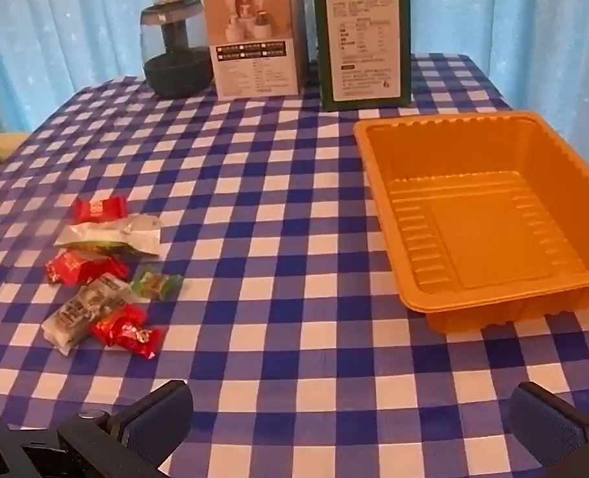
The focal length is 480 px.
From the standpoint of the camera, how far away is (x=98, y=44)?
3.678 ft

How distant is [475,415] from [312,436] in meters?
0.109

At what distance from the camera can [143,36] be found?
2.443ft

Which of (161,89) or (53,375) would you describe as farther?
(161,89)

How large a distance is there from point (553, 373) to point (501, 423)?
0.059 meters

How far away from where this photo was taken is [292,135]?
0.615 m

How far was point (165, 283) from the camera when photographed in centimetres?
41.5

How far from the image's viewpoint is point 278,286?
1.352 ft

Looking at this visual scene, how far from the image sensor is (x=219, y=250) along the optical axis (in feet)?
1.507

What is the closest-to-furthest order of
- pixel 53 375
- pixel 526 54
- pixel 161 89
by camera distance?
pixel 53 375 → pixel 161 89 → pixel 526 54

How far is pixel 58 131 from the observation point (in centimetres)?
75.6

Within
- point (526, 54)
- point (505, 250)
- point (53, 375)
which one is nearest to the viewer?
point (53, 375)

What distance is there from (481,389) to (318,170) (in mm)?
317

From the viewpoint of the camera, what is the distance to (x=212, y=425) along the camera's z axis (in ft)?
1.028

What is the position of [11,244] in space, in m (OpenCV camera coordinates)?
(-0.342, 0.002, 0.515)

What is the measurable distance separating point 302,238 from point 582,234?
261 millimetres

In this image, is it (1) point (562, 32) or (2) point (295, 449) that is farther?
(1) point (562, 32)

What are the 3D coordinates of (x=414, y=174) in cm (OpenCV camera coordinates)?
(12.8, -7.1, 50.9)

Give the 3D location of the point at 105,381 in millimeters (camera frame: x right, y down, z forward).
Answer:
(-151, 109, 353)

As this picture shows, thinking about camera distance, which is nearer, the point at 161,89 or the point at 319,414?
the point at 319,414

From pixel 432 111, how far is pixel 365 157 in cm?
25.1

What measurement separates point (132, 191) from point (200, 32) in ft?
1.161

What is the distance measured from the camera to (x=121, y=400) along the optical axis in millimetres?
336
